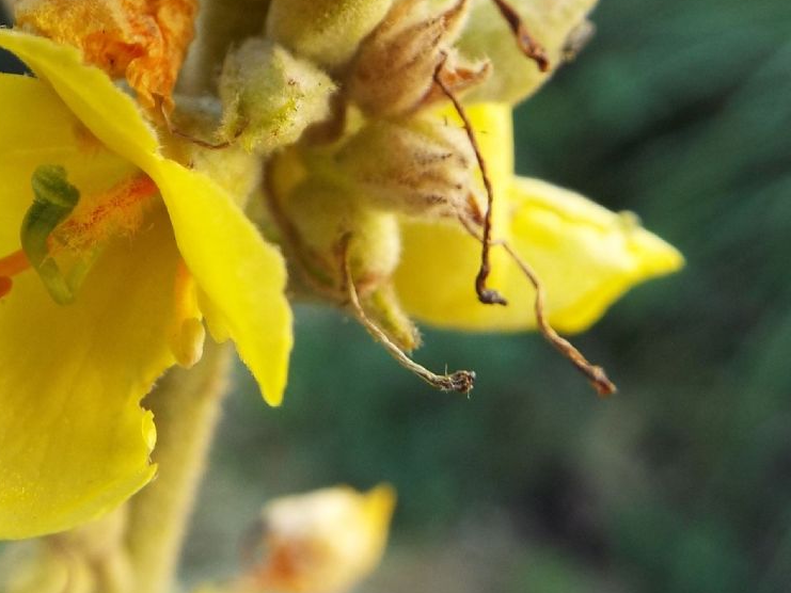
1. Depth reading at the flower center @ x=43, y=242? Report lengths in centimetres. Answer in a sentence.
Seen from the camera, the flower center @ x=43, y=242 lies at a depth of 9.4 cm.
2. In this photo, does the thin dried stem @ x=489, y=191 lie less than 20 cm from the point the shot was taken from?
yes
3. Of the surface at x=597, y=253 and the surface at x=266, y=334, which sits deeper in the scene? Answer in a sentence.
Of the surface at x=597, y=253 and the surface at x=266, y=334, the more distant from the viewpoint is the surface at x=597, y=253.
